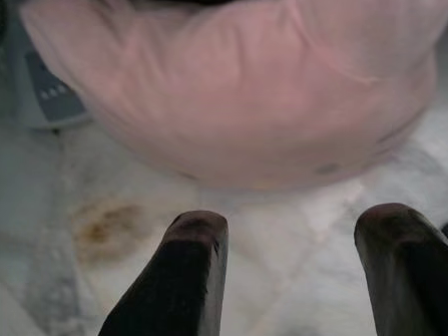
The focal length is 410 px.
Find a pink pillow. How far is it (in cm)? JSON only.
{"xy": [244, 71], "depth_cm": 35.5}
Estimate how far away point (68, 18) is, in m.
0.365
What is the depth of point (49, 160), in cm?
78.2
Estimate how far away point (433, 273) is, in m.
0.067
